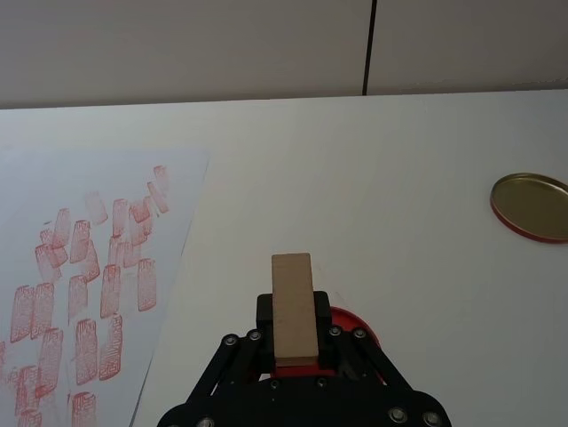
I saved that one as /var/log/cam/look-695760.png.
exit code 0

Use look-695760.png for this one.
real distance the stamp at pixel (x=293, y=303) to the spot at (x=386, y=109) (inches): 9
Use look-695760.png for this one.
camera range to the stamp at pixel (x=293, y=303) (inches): 6
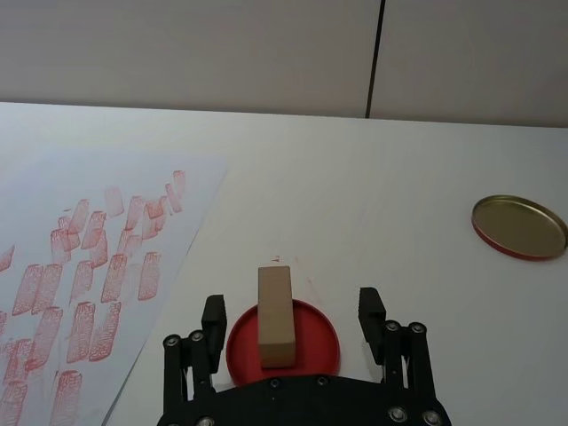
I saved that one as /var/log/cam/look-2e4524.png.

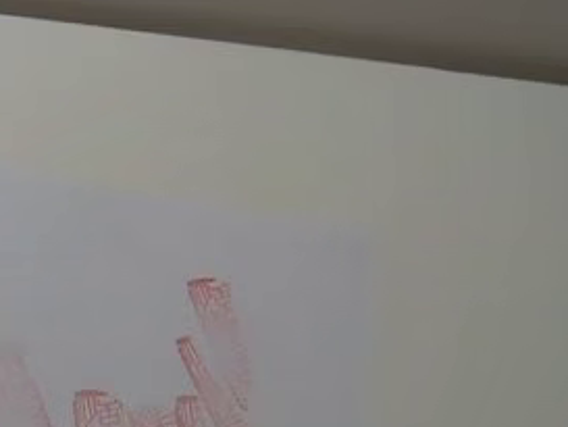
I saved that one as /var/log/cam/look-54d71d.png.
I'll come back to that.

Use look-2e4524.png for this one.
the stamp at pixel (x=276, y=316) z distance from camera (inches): 7
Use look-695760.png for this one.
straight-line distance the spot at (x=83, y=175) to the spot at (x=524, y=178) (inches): 14
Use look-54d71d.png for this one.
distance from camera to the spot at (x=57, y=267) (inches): 7
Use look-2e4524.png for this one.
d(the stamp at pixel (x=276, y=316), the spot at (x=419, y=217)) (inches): 6
